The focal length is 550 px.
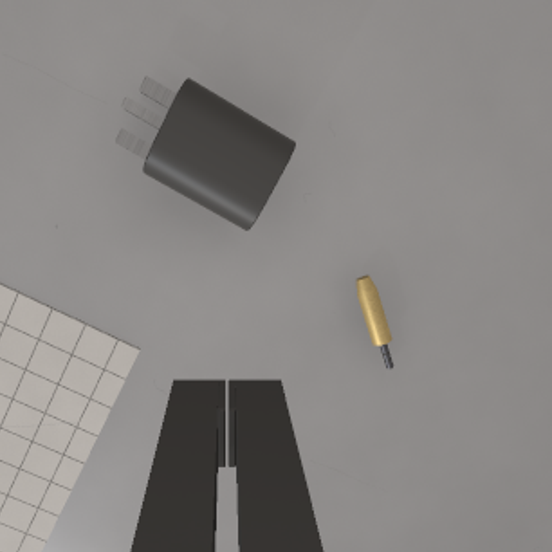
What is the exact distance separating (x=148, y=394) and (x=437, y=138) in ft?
0.573

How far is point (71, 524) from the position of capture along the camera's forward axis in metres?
0.261

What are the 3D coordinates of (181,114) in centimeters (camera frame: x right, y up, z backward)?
(-3.4, 5.6, -20.1)

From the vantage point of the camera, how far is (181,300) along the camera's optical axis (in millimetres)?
253

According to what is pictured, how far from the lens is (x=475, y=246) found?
0.876ft

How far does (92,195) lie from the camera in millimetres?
242

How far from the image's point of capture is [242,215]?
21.1 centimetres

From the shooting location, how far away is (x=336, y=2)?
0.803 feet

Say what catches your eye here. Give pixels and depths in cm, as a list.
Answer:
- plug (374, 316): 25.6 cm
- charger (210, 150): 20.4 cm

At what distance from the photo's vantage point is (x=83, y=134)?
0.781 feet

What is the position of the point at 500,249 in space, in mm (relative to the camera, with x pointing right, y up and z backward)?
(102, 10, -269)

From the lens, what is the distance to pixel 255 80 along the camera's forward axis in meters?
0.245

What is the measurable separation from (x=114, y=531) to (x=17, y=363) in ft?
0.329

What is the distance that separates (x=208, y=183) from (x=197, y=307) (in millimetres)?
69
